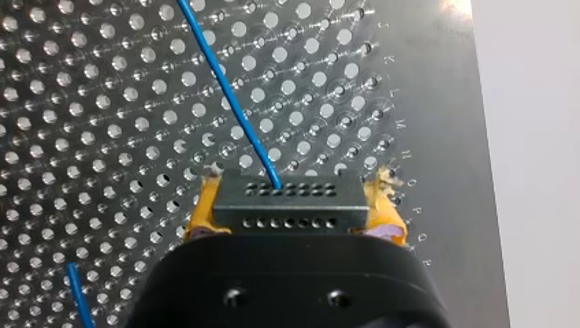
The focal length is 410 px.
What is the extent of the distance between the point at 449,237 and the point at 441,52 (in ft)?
0.398

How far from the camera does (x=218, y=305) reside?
70 mm

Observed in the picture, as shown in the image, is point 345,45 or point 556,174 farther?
point 556,174

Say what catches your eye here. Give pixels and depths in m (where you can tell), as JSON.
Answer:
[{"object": "blue cable", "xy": [235, 108]}, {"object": "connector", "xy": [292, 208], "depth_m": 0.116}]

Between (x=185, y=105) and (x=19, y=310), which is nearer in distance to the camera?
(x=185, y=105)

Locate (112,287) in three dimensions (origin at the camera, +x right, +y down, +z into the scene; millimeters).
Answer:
(-135, 91, 315)

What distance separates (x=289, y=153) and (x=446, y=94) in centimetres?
10.4

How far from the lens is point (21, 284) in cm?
32.1

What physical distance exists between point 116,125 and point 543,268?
1.018 ft

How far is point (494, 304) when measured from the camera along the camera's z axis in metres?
0.289

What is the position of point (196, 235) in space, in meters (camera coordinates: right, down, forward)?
(-0.027, 0.019, 0.119)

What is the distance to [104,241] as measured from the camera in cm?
30.2

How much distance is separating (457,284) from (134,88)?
0.256 metres

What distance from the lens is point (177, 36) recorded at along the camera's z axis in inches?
9.98

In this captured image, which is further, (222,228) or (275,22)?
(275,22)

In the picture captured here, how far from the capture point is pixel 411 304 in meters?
0.070

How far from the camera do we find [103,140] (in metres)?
0.278

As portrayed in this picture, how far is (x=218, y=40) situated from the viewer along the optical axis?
0.827ft
